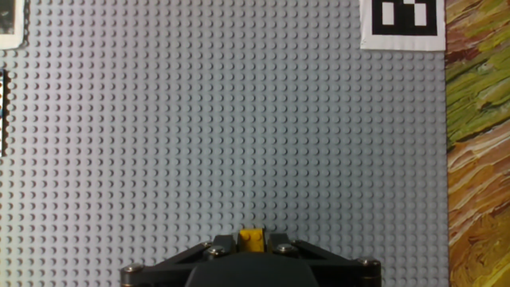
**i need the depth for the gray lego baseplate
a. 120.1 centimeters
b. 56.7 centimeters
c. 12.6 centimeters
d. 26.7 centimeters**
d

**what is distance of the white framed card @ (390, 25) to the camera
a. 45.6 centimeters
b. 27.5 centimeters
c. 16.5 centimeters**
b

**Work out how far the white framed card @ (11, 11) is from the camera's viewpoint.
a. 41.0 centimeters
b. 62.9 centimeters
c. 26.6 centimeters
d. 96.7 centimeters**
c

